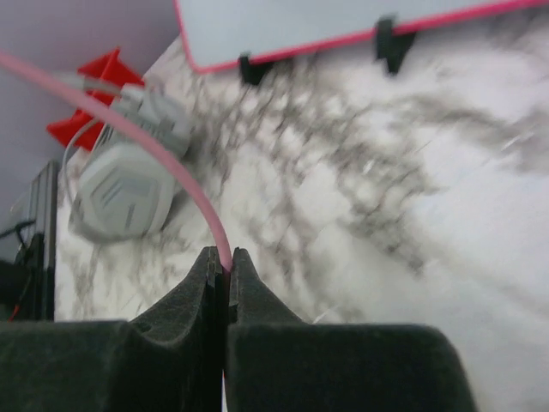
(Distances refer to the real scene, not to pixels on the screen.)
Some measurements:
(1) What's the straight distance from point x=407, y=169 over to point x=246, y=102?
Solution: 20.7 cm
(2) quick check: point x=208, y=396 or point x=257, y=377 closer to cam?
Solution: point x=257, y=377
(3) Which is further off, point x=246, y=102 or point x=407, y=169?
Solution: point x=246, y=102
(4) Which is further off, point x=544, y=246 or point x=53, y=197?
Solution: point x=53, y=197
(5) Length of the straight line joining point x=257, y=377 and point x=208, y=396?
Solution: 4.6 cm
(6) Quick check: how far is point x=53, y=197 from point x=544, y=246?
Solution: 68.3 cm
(7) Less than 10 cm between the lens and point x=531, y=390? Answer yes or no.
Solution: no
